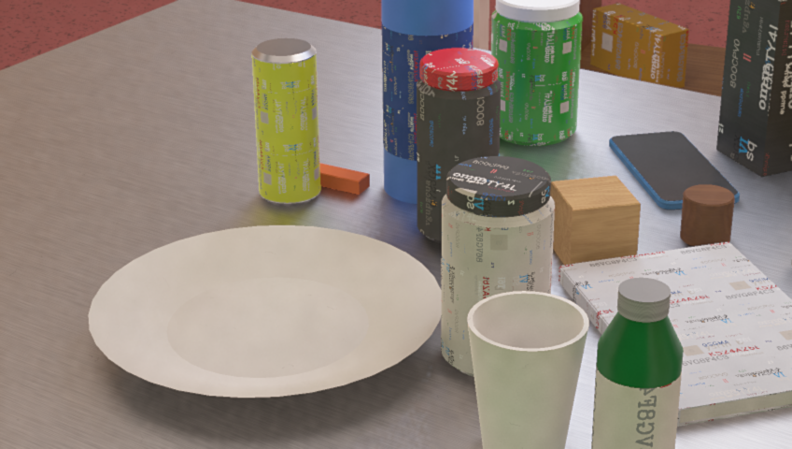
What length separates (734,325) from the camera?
1.05m

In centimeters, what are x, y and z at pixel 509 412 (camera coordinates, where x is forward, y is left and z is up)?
(89.4, -6.8, -11.3)

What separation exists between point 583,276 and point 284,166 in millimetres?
280

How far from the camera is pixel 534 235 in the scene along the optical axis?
3.164 ft

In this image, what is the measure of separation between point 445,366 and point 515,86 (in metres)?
0.40

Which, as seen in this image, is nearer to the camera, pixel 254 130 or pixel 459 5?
pixel 459 5

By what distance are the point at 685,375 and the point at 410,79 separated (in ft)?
1.20

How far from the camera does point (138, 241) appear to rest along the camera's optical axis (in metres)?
1.20

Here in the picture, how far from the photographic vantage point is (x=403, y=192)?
1265 mm

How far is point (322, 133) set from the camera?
1.41 meters

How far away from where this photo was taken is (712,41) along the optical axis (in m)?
3.61

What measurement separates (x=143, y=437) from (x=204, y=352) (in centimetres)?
10.3

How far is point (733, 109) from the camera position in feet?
4.36

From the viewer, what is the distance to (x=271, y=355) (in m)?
1.03

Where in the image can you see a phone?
[667, 166]

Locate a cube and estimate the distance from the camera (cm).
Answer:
[594, 220], 113.3 cm

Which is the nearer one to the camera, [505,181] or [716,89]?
[505,181]

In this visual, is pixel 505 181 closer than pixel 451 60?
Yes

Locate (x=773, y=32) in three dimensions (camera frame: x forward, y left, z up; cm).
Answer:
(125.4, -31.9, 16.2)
